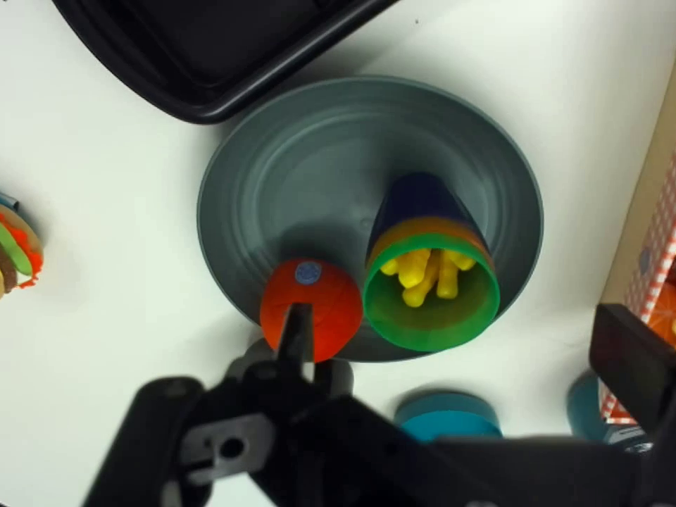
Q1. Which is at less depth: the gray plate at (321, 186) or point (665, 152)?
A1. point (665, 152)

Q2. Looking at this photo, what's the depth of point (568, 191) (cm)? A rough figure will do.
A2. Looks like 37cm.

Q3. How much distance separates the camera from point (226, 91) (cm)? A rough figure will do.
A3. Point (226, 91) sits about 33cm away.

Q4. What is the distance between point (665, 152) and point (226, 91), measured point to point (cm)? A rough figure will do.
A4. ~27cm

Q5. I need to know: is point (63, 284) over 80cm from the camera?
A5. nope

